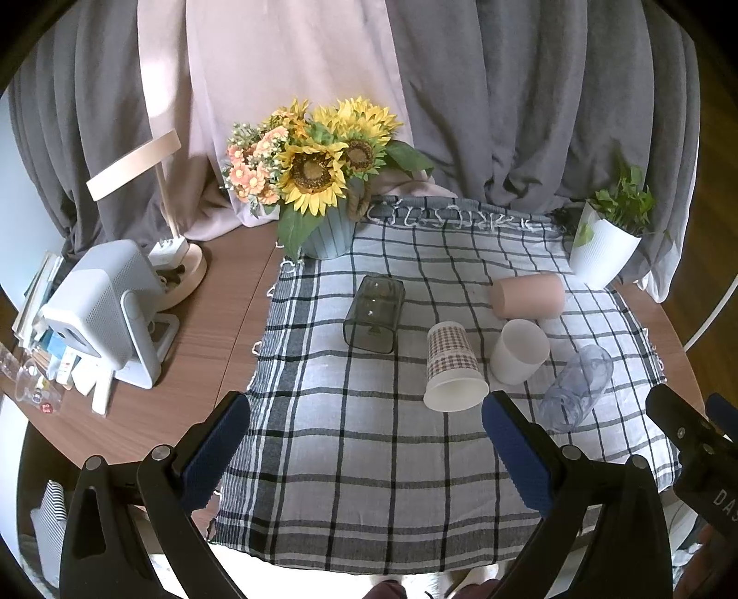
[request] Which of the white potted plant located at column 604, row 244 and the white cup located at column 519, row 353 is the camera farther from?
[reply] the white potted plant
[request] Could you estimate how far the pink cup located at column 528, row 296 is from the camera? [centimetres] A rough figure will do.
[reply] 37 centimetres
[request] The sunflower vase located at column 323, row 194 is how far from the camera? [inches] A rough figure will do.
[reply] 13 inches
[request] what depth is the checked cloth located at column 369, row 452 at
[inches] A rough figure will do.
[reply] 12 inches
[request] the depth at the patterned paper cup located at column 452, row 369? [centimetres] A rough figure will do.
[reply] 29 centimetres
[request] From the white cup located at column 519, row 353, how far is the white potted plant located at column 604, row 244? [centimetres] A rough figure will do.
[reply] 34 centimetres
